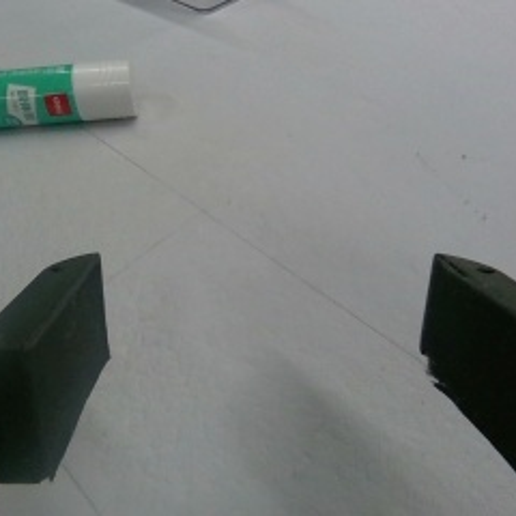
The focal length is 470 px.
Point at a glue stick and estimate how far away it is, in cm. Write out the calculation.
Position in the image: (63, 93)
Endpoints: (21, 70), (26, 124)
Span in pixels = sqrt((26 - 21)^2 + (124 - 70)^2) = 54 px
Actual span: about 2.3 cm
Distance = focal length * actual span / span in pixels = 470 * 2.3 / 54 = 20.0 cm
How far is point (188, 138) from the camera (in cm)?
21.2
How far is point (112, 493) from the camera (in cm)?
12.2
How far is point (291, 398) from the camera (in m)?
0.135
